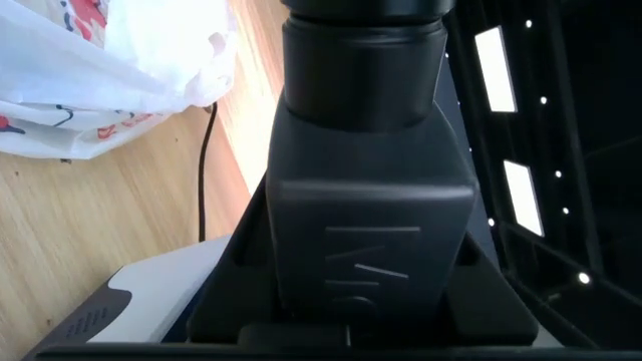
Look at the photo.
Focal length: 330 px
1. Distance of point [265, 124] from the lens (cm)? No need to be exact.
Approximately 48 centimetres.
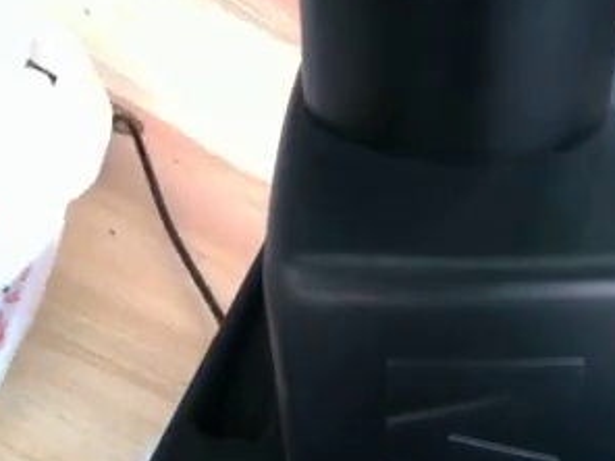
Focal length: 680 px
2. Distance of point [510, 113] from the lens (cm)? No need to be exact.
Approximately 6 centimetres.
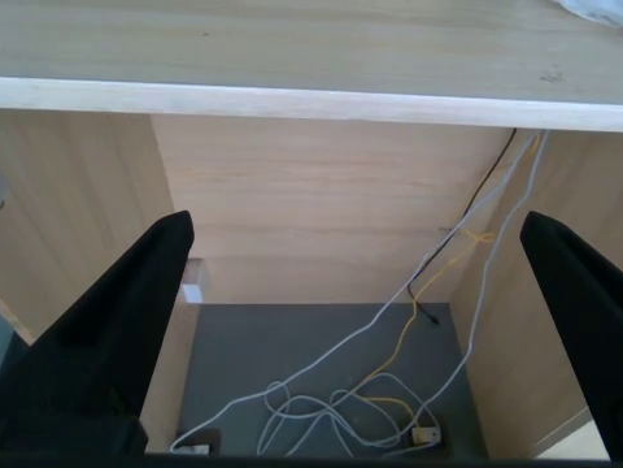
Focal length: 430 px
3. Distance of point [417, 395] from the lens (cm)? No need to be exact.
Approximately 112 centimetres.
